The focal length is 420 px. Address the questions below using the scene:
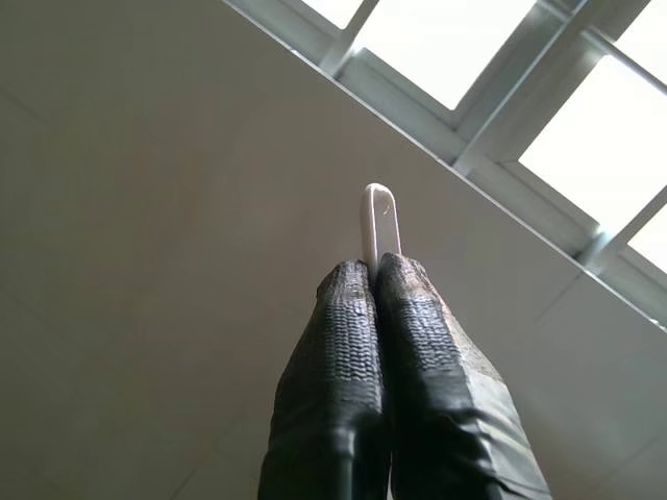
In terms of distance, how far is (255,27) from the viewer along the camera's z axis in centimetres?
42.1

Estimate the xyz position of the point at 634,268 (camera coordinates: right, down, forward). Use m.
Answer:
(0.359, 0.029, 0.503)

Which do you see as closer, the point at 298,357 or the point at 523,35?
the point at 298,357

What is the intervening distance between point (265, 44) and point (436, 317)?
42.2 centimetres

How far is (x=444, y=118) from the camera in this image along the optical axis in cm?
50.0

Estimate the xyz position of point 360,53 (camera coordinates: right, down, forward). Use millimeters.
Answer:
(31, -226, 499)

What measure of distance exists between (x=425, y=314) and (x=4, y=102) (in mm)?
601

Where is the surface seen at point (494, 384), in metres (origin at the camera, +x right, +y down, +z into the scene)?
(0.024, 0.021, 0.062)

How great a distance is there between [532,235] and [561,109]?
16.5 cm

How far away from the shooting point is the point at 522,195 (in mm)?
502

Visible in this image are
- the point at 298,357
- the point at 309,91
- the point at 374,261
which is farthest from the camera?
the point at 309,91

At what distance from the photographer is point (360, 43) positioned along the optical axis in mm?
485

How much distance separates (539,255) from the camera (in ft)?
1.420

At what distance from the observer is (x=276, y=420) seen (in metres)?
0.061

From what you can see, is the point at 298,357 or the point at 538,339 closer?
the point at 298,357

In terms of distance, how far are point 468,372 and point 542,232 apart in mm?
503

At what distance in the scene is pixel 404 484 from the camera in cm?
6.0

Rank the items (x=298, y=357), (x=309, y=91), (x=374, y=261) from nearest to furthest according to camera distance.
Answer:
1. (x=298, y=357)
2. (x=374, y=261)
3. (x=309, y=91)

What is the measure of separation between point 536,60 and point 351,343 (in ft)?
1.612

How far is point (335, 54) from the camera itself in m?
0.470

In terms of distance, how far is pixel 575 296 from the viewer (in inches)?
17.19

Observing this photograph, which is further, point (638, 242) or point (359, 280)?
point (638, 242)

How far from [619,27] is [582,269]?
0.856ft
